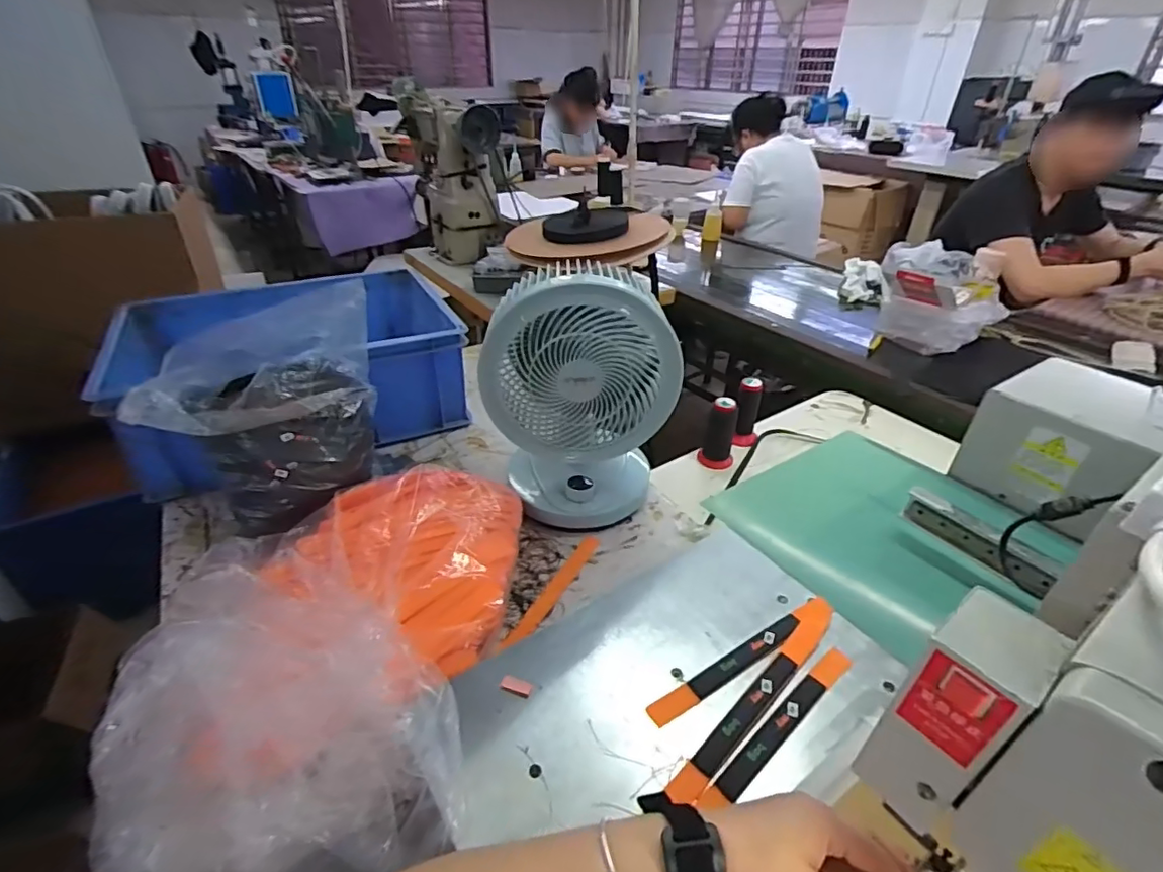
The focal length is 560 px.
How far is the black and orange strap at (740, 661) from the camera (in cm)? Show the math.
Edge pixels: (657, 726), (832, 610)
Actual size ~ 19.5 cm
Apparent size = sqrt((832 - 657)**2 + (726 - 610)**2) = 210 px
Depth = focal length * actual size / apparent size = 560 * 19.5 / 210 = 52.0 cm
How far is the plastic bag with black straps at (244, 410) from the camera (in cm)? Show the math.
Edge pixels: (114, 413), (367, 319)
Actual size ~ 33.2 cm
Apparent size = sqrt((367 - 114)**2 + (413 - 319)**2) = 270 px
Depth = focal length * actual size / apparent size = 560 * 33.2 / 270 = 68.9 cm
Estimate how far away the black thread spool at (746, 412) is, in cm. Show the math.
Edge pixels: (752, 377), (742, 447)
Actual size ~ 12.6 cm
Apparent size = sqrt((752 - 742)**2 + (447 - 377)**2) = 71 px
Depth = focal length * actual size / apparent size = 560 * 12.6 / 71 = 99.4 cm
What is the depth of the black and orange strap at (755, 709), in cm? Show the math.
Edge pixels: (826, 601), (678, 803)
Actual size ~ 22.0 cm
Apparent size = sqrt((826 - 678)**2 + (803 - 601)**2) = 250 px
Depth = focal length * actual size / apparent size = 560 * 22.0 / 250 = 49.3 cm
